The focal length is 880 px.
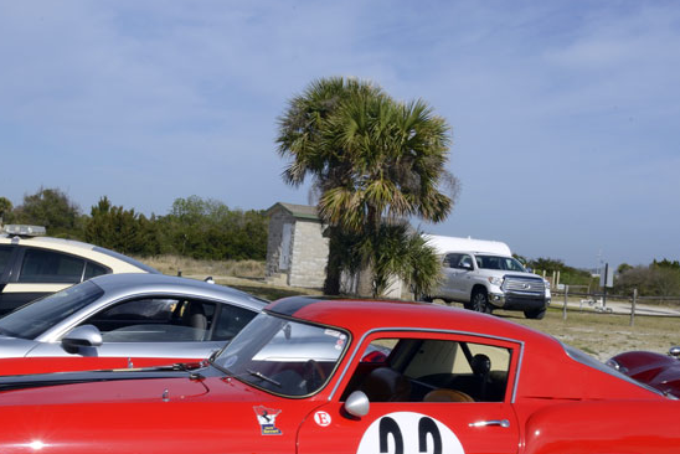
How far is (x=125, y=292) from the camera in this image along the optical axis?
6400mm

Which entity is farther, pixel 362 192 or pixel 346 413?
pixel 362 192

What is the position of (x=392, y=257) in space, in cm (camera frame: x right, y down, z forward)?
(115, 68, 1952)

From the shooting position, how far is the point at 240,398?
4.09 m

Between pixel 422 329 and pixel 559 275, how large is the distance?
47607mm

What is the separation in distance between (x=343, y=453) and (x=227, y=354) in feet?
3.84

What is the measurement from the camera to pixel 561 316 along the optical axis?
23.9 meters

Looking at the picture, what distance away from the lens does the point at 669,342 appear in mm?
18070

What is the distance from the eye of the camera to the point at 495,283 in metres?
23.5

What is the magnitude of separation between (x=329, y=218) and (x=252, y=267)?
61.3ft

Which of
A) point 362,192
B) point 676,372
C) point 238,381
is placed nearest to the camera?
point 238,381

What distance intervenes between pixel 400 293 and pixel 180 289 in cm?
1457

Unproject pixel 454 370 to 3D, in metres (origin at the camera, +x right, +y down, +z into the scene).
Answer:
(0.67, 0.84, 5.17)

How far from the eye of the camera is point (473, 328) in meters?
4.73

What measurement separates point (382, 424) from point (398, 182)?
15.8m

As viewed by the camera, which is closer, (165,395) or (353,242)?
(165,395)

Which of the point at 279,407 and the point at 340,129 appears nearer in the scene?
the point at 279,407

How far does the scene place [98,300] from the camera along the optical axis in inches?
249

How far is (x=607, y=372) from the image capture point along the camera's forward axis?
4896 mm

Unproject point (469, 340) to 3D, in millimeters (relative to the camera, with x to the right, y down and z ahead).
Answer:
(678, 598, 4668)

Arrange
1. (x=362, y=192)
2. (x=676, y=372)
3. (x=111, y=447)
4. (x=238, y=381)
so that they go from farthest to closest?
1. (x=362, y=192)
2. (x=676, y=372)
3. (x=238, y=381)
4. (x=111, y=447)

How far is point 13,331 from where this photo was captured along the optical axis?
6.24m

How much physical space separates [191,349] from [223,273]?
2722 centimetres
